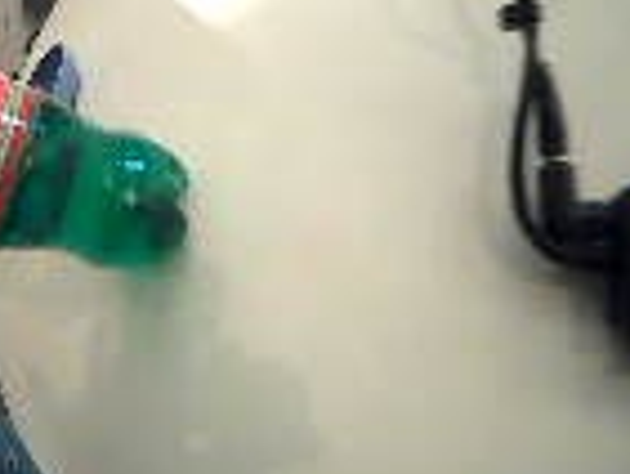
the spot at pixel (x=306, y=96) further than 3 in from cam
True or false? True.
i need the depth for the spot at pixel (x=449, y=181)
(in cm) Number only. 10
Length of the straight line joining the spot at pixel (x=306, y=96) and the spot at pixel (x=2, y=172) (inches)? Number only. 5
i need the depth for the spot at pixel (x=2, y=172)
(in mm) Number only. 83
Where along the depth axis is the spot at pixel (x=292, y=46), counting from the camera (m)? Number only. 0.15
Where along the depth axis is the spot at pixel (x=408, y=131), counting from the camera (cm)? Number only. 11
